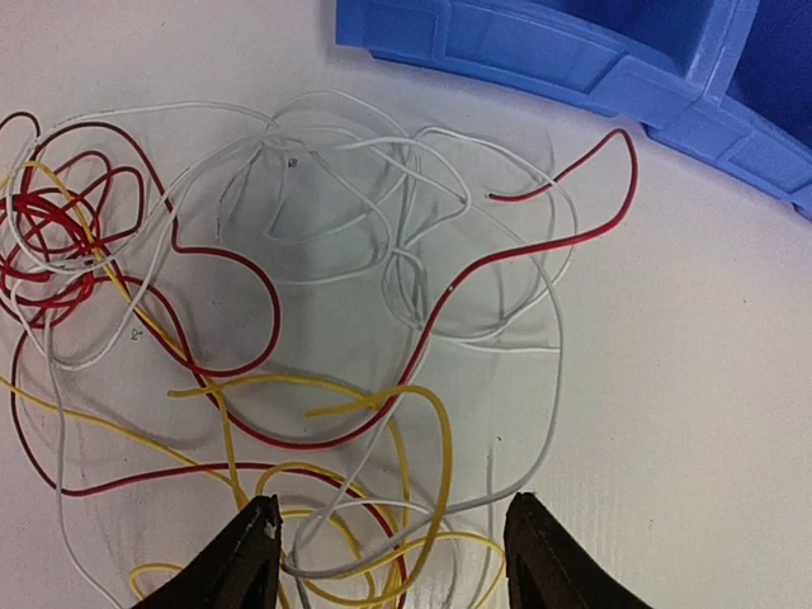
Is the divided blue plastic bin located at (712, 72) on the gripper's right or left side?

Right

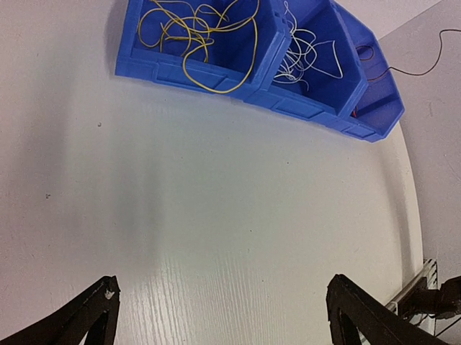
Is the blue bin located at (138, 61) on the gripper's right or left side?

Left

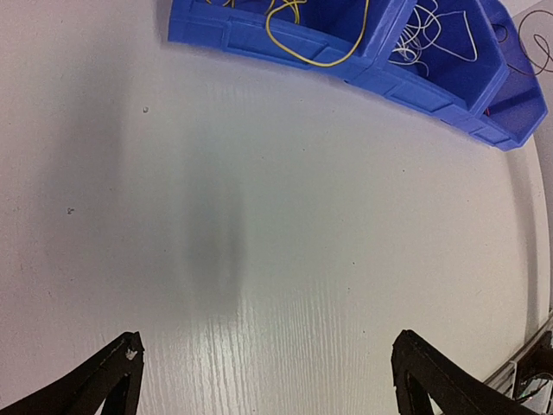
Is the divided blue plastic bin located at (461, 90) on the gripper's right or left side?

Right

